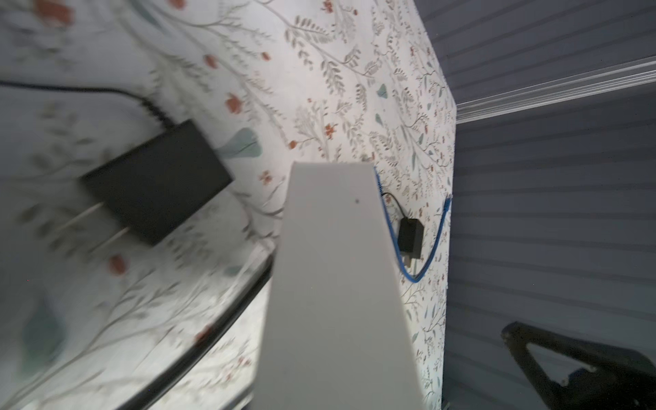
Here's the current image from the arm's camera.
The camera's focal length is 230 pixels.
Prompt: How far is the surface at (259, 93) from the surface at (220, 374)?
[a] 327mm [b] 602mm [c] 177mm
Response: c

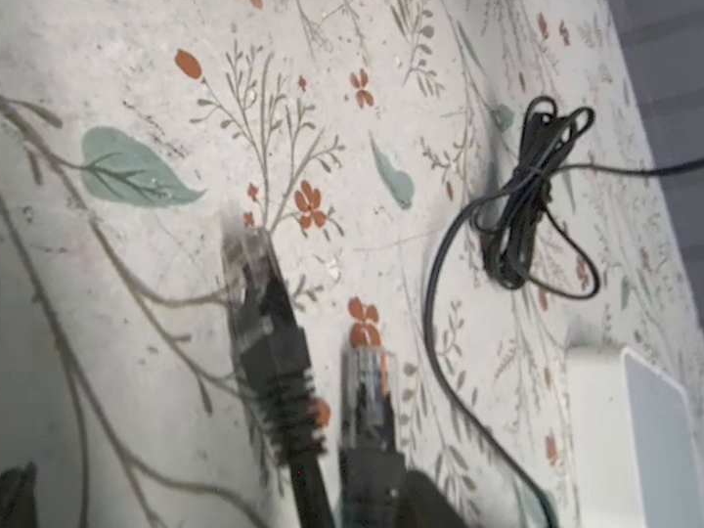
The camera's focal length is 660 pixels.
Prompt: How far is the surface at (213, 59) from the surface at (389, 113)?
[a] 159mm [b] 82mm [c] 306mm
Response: b

